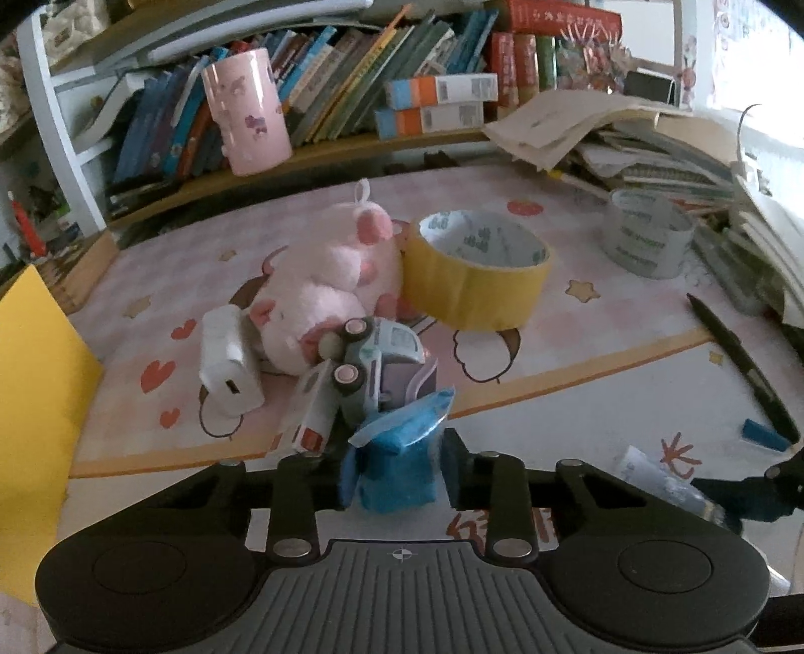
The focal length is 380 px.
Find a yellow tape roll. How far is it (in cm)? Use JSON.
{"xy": [476, 271], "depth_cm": 19.1}
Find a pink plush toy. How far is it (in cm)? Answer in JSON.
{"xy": [339, 273], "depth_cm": 19.1}
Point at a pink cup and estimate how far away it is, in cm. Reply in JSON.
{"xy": [238, 85], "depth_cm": 33.1}
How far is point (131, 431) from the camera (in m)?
0.201
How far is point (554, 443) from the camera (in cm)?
17.1
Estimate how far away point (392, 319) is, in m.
0.226
